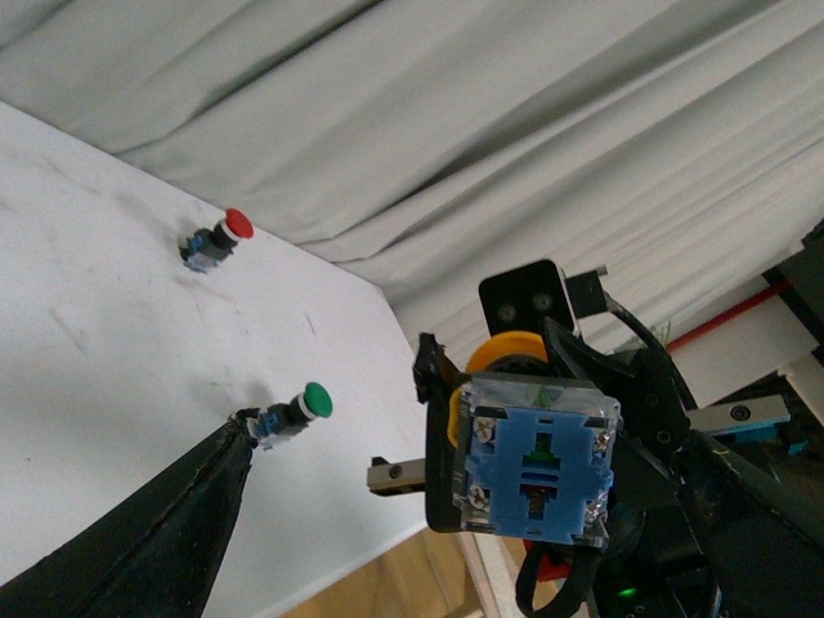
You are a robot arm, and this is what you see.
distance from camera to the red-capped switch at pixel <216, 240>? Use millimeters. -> 547mm
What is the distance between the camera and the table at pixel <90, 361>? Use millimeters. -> 387mm
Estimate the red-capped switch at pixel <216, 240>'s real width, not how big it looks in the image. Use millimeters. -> 37mm
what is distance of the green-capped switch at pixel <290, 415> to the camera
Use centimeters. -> 49.3cm
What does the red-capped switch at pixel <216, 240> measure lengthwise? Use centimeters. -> 8.3cm
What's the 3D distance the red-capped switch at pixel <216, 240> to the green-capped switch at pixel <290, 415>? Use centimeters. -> 20.6cm
